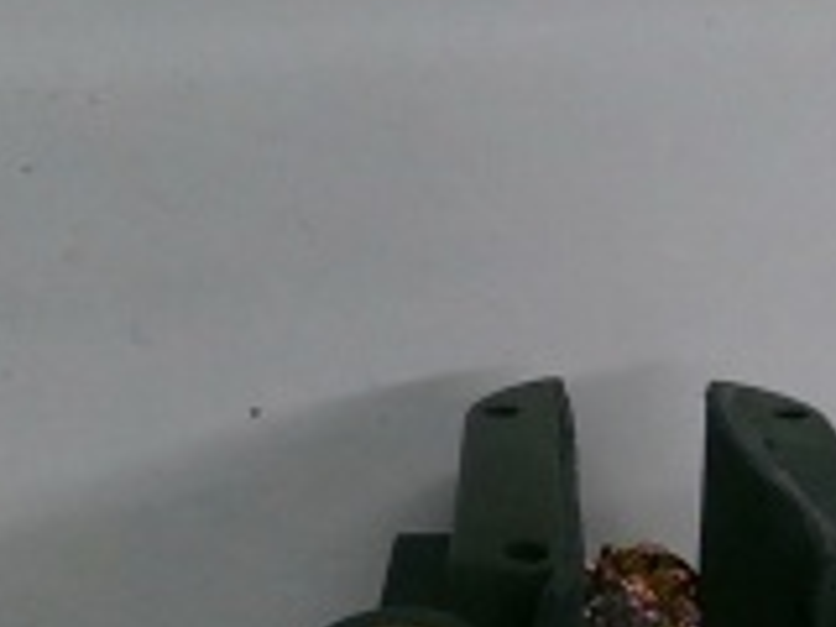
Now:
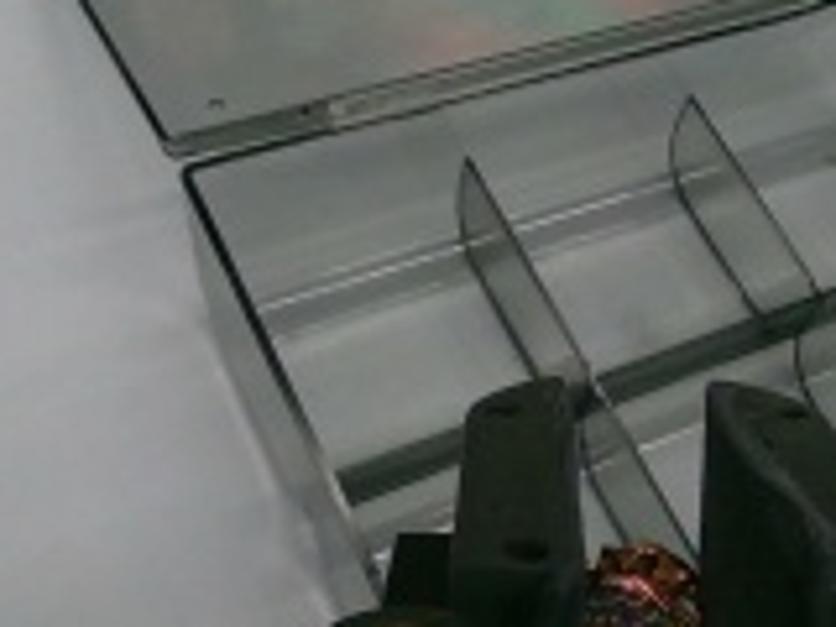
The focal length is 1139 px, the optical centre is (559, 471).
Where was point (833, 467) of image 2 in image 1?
on the gripper
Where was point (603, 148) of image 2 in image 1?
out of view
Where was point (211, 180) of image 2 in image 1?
out of view
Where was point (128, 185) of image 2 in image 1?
out of view
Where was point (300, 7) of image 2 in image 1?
out of view
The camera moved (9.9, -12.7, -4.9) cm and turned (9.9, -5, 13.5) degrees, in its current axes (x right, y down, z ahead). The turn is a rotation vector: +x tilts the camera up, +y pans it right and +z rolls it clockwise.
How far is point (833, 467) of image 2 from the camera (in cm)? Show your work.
Same point in image 1: it moves with the camera, so can't triangulate
Estimated depth: about 9.2 cm
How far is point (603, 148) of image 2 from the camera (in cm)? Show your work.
Same point in image 1: out of view, so can't triangulate
Estimated depth: about 27.9 cm
